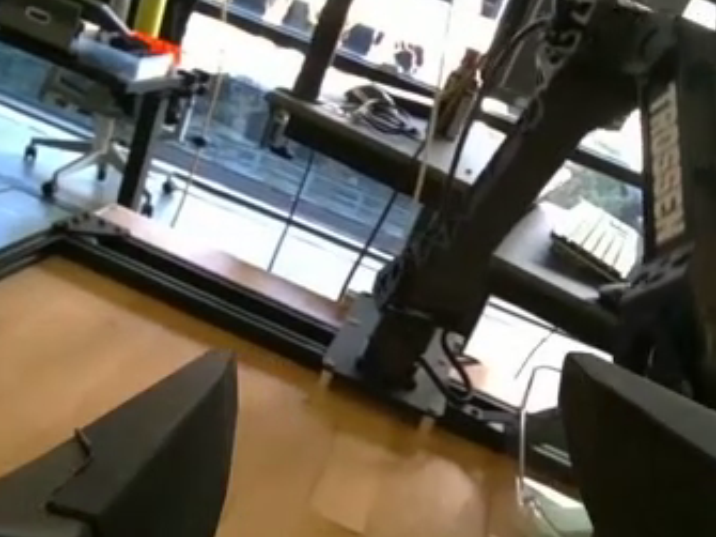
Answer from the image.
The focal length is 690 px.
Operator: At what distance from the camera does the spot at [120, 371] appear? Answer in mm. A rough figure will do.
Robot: around 583 millimetres
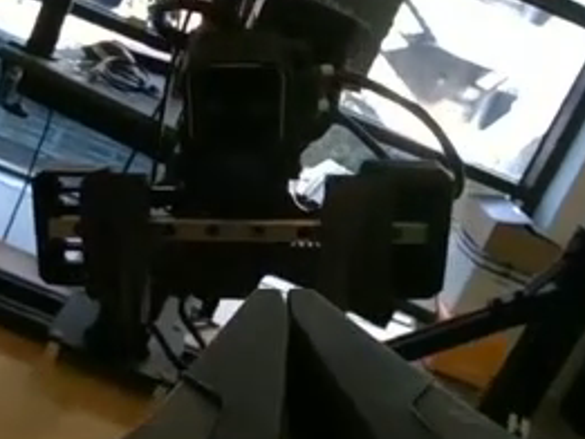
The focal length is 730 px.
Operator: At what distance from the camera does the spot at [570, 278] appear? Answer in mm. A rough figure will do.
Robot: around 689 millimetres
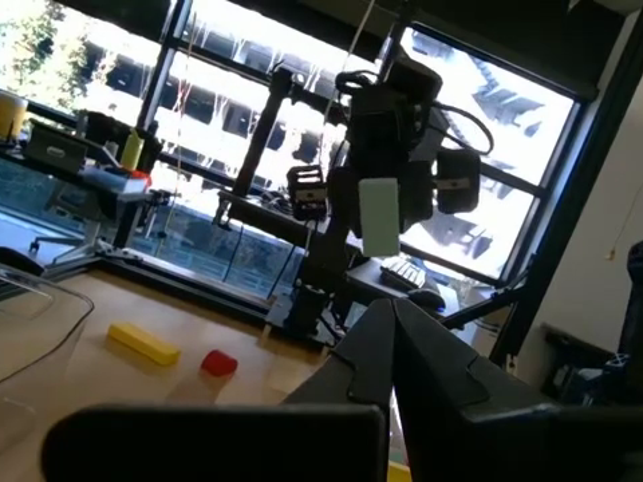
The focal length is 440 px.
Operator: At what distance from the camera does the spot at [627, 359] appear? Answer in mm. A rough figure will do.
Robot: around 759 millimetres
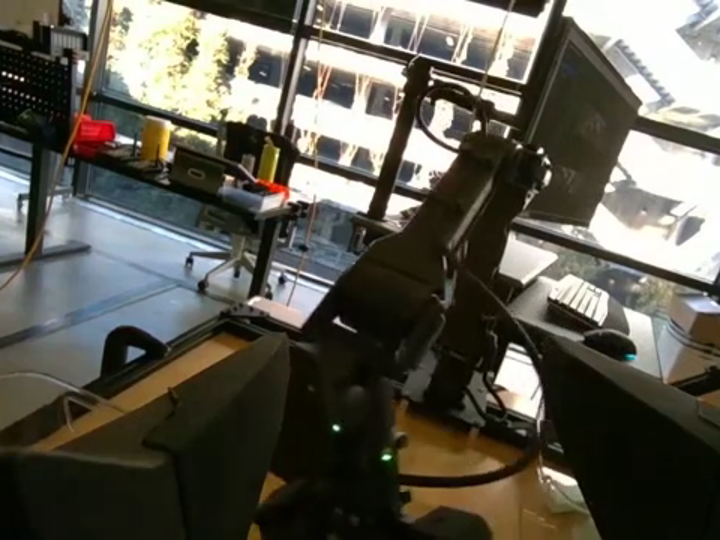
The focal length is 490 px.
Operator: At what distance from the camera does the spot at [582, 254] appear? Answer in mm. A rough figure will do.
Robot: around 3146 millimetres
